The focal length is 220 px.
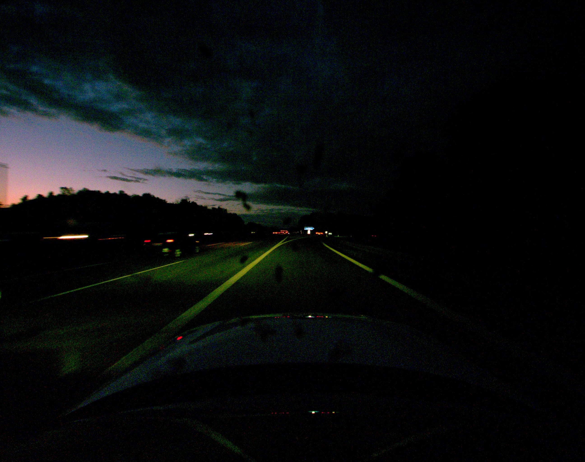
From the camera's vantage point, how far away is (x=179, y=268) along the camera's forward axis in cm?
897

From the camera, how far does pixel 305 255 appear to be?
13004mm

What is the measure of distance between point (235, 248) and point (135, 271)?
987 centimetres

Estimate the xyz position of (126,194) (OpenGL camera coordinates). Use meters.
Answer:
(-61.56, 12.59, -79.24)

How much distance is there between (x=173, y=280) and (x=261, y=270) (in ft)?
9.29

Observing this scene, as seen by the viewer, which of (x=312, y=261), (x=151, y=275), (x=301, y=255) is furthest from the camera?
(x=301, y=255)

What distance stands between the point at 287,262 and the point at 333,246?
424 inches

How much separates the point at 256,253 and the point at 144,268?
6.72 m

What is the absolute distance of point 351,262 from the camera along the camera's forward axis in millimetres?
10118

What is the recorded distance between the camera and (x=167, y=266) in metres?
9.56

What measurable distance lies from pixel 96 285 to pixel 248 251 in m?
9.81

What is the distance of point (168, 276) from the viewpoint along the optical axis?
23.9ft

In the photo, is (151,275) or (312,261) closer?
(151,275)

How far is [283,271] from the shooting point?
25.9ft

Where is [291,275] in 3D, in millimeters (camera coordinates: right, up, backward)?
(-175, -1502, -7311)

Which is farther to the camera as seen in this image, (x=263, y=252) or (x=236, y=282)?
(x=263, y=252)

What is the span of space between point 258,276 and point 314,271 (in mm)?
2005

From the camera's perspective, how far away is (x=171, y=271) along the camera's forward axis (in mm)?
8321

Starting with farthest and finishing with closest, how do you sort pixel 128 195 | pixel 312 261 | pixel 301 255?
pixel 128 195, pixel 301 255, pixel 312 261

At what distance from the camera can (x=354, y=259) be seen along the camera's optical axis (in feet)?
37.4

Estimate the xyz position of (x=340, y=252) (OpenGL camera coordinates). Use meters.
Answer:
(2.94, -1.53, -14.60)

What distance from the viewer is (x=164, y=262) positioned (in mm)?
10587

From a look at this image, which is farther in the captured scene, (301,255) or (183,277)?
(301,255)
